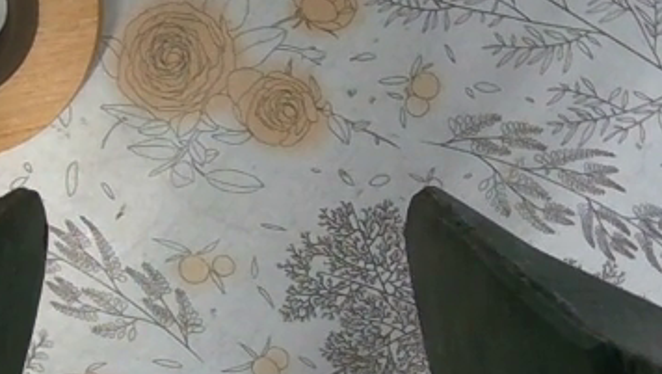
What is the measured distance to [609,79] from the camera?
0.978ft

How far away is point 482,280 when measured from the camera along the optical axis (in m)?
0.109

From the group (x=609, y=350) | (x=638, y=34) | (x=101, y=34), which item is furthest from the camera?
(x=638, y=34)

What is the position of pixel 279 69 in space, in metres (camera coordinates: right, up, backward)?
(-0.019, 0.042, -0.283)

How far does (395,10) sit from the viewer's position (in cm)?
28.2

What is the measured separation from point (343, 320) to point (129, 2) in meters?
0.141

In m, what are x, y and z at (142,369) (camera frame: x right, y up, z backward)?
(-0.072, -0.069, -0.306)

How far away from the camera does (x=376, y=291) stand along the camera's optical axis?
1.012 feet

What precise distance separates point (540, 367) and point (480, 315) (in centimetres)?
2.0

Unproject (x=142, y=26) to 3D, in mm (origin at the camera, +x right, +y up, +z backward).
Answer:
(-66, 56, -273)

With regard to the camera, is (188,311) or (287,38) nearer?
(287,38)

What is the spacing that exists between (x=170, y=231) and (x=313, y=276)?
2.18 inches

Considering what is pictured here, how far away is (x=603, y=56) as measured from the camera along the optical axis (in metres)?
0.296

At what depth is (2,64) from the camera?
247mm

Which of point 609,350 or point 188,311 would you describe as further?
point 188,311

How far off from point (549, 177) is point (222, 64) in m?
0.126

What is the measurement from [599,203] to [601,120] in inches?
1.23

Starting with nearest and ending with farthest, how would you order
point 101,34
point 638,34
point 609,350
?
point 609,350, point 101,34, point 638,34

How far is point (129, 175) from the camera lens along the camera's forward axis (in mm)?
286

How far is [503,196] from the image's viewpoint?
1.000ft

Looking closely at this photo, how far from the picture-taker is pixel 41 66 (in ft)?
0.816

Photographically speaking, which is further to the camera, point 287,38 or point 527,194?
point 527,194

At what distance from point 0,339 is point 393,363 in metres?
0.216
